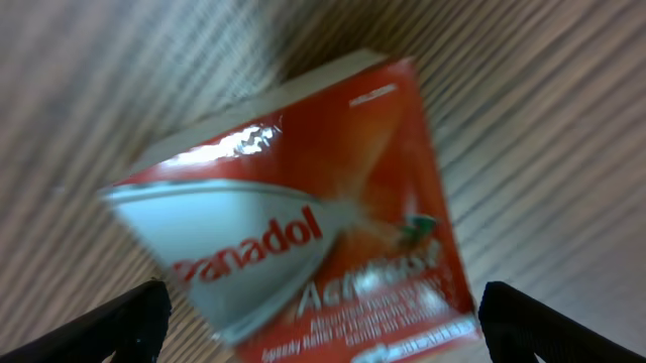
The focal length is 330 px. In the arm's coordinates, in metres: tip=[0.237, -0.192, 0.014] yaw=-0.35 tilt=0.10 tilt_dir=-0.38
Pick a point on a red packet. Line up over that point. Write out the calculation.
Red packet: at (279, 203)
Going straight down, the gripper lands at: (319, 300)
Gap right in the image: about -0.010 m
Gap up in the image: about 0.036 m
Image right, in the arm's axes = (cos(yaw), sin(yaw)) = (cos(-0.35), sin(-0.35)) = (0.939, -0.343)
Image up, in the arm's axes = (-sin(yaw), cos(yaw)) = (0.343, 0.939)
Move = gap right * image right + gap up * image up = -0.010 * (0.939, -0.343) + 0.036 * (0.343, 0.939) = (0.003, 0.037) m
Goal = tip + move = (0.237, -0.192) + (0.003, 0.037) = (0.240, -0.155) m
Distance to move = sqrt(0.003^2 + 0.037^2) = 0.037 m
Already lined up (within 0.02 m)? 0.037 >= 0.02, so no
